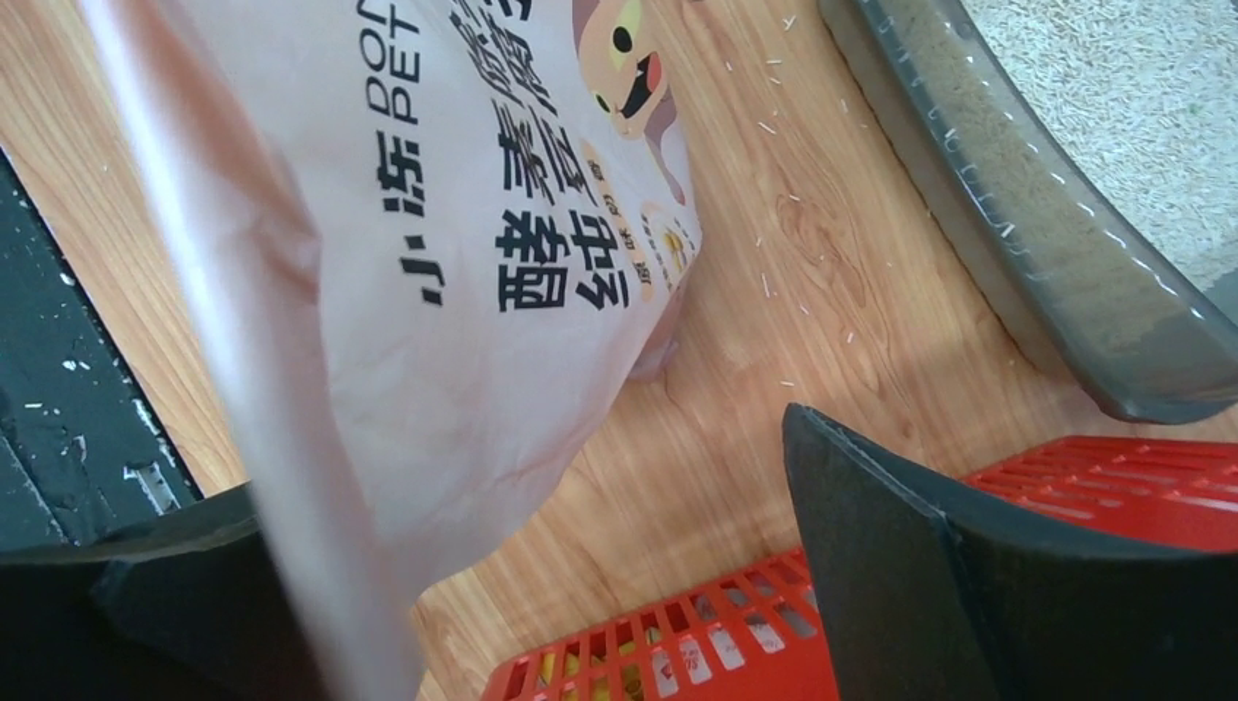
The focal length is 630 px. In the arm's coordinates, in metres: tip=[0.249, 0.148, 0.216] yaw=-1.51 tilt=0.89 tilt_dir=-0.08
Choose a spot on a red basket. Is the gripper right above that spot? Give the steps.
Red basket: pixel (1145, 489)
Where the gripper would land: (547, 380)
Error right in the picture ≈ 0.259 m
Error up in the picture ≈ -0.048 m
Picture right, in the arm's axes = (cos(yaw), sin(yaw)) = (cos(-1.51), sin(-1.51)) = (0.061, -0.998)
Picture up, in the arm's axes = (-sin(yaw), cos(yaw)) = (0.998, 0.061)
Move = error right · picture right + error up · picture up = 0.259 · (0.061, -0.998) + (-0.048) · (0.998, 0.061) = (-0.032, -0.261) m
Goal = tip + move = (0.249, 0.148) + (-0.032, -0.261) = (0.217, -0.113) m
Distance to move = √((-0.032)² + (-0.261)²) = 0.263 m
Lined up (within 0.02 m)? 0.263 ≥ 0.02, so no
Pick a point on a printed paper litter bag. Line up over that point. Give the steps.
Printed paper litter bag: pixel (410, 154)
Where the gripper would land: (547, 380)
Error right in the picture ≈ -0.033 m
Error up in the picture ≈ 0.050 m
Picture right, in the arm's axes = (cos(yaw), sin(yaw)) = (cos(-1.51), sin(-1.51)) = (0.061, -0.998)
Picture up, in the arm's axes = (-sin(yaw), cos(yaw)) = (0.998, 0.061)
Move = error right · picture right + error up · picture up = -0.033 · (0.061, -0.998) + 0.050 · (0.998, 0.061) = (0.048, 0.036) m
Goal = tip + move = (0.249, 0.148) + (0.048, 0.036) = (0.297, 0.184) m
Distance to move = √(0.048² + 0.036²) = 0.060 m
Already lined up (within 0.02 m)? 0.060 ≥ 0.02, so no
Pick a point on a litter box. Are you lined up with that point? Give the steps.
Litter box: pixel (1111, 320)
Where the gripper would land: (547, 380)
Error right in the picture ≈ 0.265 m
Error up in the picture ≈ 0.029 m
Picture right, in the arm's axes = (cos(yaw), sin(yaw)) = (cos(-1.51), sin(-1.51)) = (0.061, -0.998)
Picture up, in the arm's axes = (-sin(yaw), cos(yaw)) = (0.998, 0.061)
Move = error right · picture right + error up · picture up = 0.265 · (0.061, -0.998) + 0.029 · (0.998, 0.061) = (0.045, -0.263) m
Goal = tip + move = (0.249, 0.148) + (0.045, -0.263) = (0.294, -0.115) m
Distance to move = √(0.045² + (-0.263)²) = 0.267 m
Lined up (within 0.02 m)? 0.267 ≥ 0.02, so no
